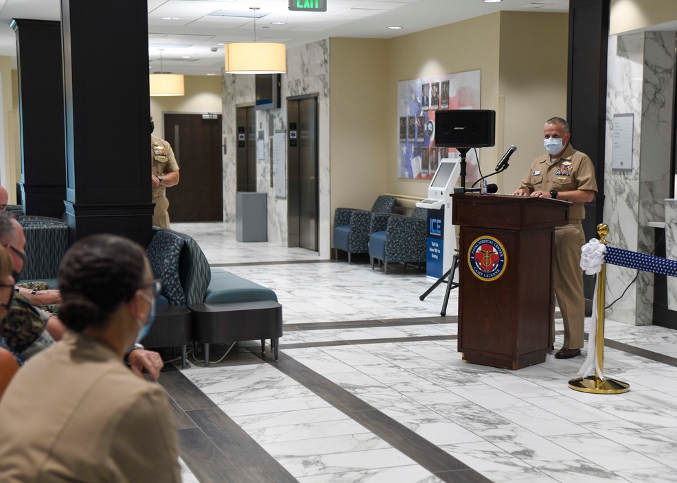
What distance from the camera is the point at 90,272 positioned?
4.67 ft

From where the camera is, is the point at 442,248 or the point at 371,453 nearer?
the point at 371,453

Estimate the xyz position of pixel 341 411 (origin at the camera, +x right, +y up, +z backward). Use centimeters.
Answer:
(2, -98, -467)

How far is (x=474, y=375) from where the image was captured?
546 cm

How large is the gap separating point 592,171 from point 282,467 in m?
3.42

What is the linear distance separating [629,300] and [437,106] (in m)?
4.06

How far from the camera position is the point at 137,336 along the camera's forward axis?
1.53m

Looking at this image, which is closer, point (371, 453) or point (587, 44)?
point (371, 453)

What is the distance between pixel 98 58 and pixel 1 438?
5.00 metres

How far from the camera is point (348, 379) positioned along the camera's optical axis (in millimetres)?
5383

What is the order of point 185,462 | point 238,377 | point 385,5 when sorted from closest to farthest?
1. point 185,462
2. point 238,377
3. point 385,5

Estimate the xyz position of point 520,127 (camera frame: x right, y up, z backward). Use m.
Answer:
(2.12, 1.32, -9.47)

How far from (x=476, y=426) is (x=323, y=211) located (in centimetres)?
800

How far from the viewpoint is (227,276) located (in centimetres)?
674

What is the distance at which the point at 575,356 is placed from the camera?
604 cm

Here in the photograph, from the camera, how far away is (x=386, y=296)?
873 cm

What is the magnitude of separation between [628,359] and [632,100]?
2.53 meters

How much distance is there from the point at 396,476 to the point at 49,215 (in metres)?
7.50

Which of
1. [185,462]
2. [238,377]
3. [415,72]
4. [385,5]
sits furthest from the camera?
[415,72]

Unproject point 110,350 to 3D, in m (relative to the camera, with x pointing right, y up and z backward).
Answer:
(-0.40, -0.19, -1.44)

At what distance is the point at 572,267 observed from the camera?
5.93m

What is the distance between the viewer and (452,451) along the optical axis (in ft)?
13.1

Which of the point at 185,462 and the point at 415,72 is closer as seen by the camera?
the point at 185,462
